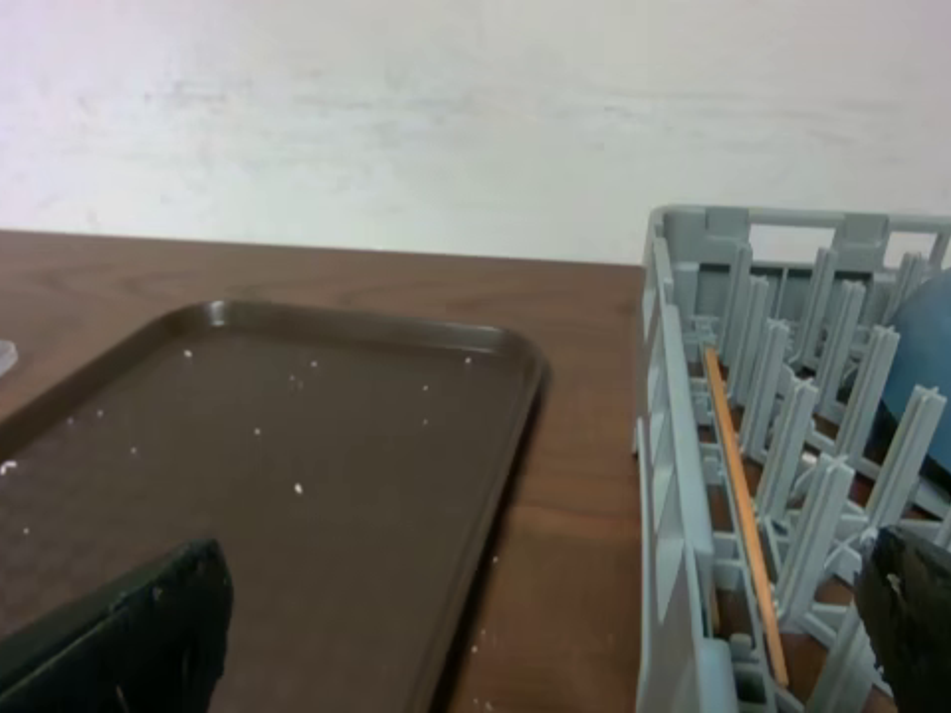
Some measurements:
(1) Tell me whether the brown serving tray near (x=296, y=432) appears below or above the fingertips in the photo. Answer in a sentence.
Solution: The brown serving tray near (x=296, y=432) appears above the fingertips in the photo.
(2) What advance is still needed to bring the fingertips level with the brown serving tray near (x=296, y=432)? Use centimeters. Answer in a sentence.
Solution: To be level with the brown serving tray near (x=296, y=432), the gripper must still advance 26.0 cm.
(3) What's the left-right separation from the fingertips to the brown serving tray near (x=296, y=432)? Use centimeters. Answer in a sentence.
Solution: To line the gripper up with the brown serving tray near (x=296, y=432), it needs to move 14.6 cm to the left.
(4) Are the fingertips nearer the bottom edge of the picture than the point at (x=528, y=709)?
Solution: No.
